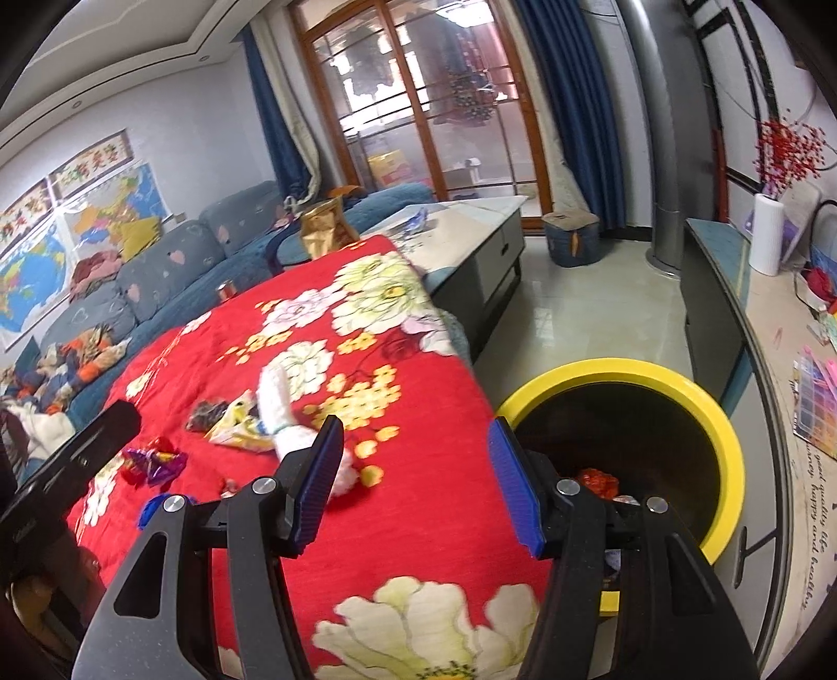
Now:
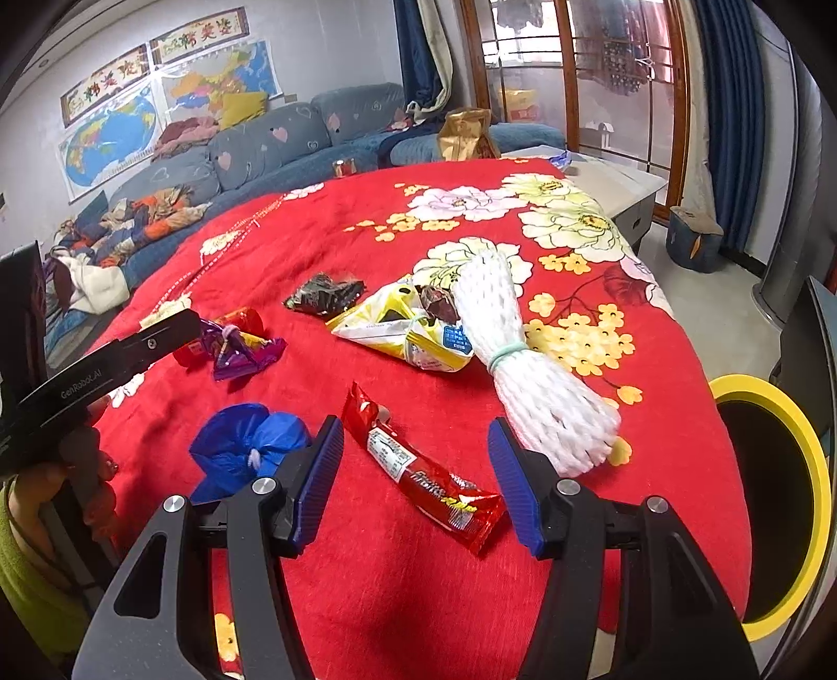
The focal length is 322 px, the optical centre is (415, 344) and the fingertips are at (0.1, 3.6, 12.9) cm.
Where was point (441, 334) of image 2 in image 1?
[256, 428]
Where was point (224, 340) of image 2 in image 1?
[148, 460]
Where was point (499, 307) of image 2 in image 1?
[275, 401]
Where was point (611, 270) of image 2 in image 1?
[392, 335]
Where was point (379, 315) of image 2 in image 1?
[232, 423]
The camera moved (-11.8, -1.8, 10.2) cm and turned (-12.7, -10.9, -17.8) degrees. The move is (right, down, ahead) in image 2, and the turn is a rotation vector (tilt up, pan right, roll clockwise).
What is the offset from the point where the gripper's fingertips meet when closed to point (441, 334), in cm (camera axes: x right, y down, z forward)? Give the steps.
In image 1: (256, 428)
Lens distortion: too large to triangulate
Depth ≈ 19.2 cm
Right of the camera = (x - centre x) × depth / focal length = (441 - 415) × 19.2 / 322 = 1.6 cm
Down from the camera = (y - centre y) × depth / focal length = (334 - 344) × 19.2 / 322 = -0.6 cm
From the fingertips = (right, down, depth) - fingertips = (1.6, -0.6, 19.2) - (0.1, 3.6, 12.9) = (1.5, -4.2, 6.3) cm
If I closed now, would that point be between the fingertips? no
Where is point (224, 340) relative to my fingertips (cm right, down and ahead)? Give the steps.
In image 1: (148, 460)
Lens distortion: too large to triangulate
Depth ≈ 22.0 cm
Right of the camera ≈ -15.0 cm
Down from the camera ≈ -0.3 cm
From the fingertips = (right, down, depth) - fingertips = (-15.0, -0.3, 22.0) - (0.1, 3.6, 12.9) = (-15.1, -3.9, 9.1) cm
If I closed now, would that point be between the fingertips? no
